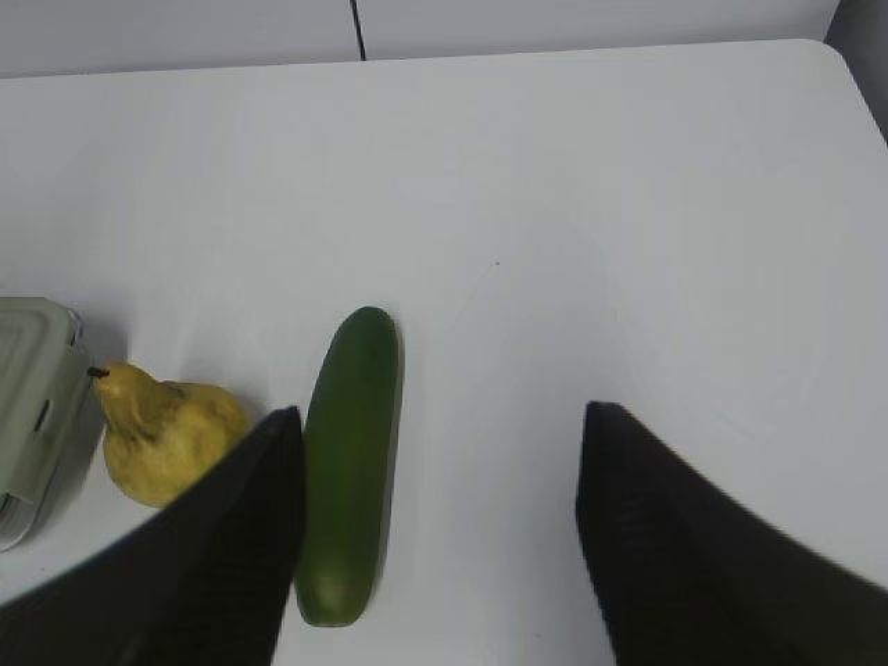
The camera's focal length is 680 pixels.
The side offset from the fingertips to the lunch box at <28, 418> works out to 20.6 cm to the left.
The side-to-side move that centers the gripper on the cucumber at <348, 465> is 4.3 cm to the left.
The pear at <160, 437> lies roughly 25.6 cm from the fingertips.
Measured along the approach axis, the fingertips are short of the cucumber at <348, 465> by 17.8 cm.
In the gripper's forward direction, the gap from the tips to the lunch box at <28, 418> measures 20.0 cm.
